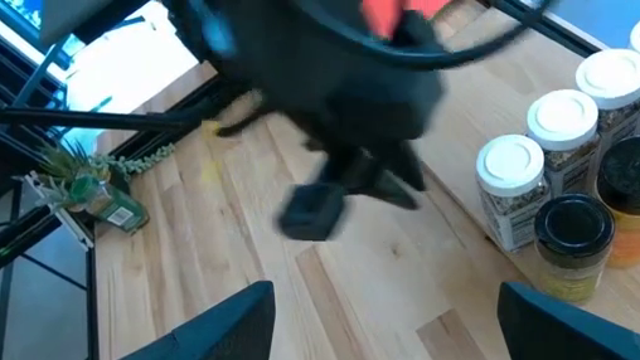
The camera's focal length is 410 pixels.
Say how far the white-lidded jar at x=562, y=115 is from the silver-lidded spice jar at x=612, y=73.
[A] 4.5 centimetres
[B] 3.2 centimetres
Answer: A
